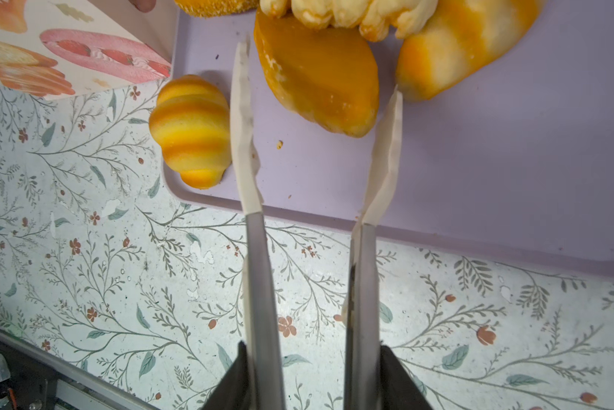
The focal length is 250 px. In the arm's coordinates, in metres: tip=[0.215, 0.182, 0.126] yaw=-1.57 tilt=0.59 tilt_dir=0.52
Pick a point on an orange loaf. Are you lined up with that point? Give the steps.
Orange loaf: pixel (190, 114)
Going straight down, the gripper lands at: (315, 359)
Gap right in the picture ≈ -0.120 m
Gap up in the picture ≈ 0.128 m
Picture right, in the arm's axes = (cos(yaw), sin(yaw)) = (cos(-1.57), sin(-1.57)) = (0.001, -1.000)
Picture up, in the arm's axes = (-sin(yaw), cos(yaw)) = (1.000, 0.001)
Move = gap right × picture right + gap up × picture up = -0.120 × (0.001, -1.000) + 0.128 × (1.000, 0.001) = (0.128, 0.120) m
Goal = tip + move = (0.215, 0.182) + (0.128, 0.120) = (0.343, 0.302) m
Distance to move = √(0.128² + 0.120²) = 0.175 m
Lined up (within 0.02 m)? 0.175 ≥ 0.02, so no
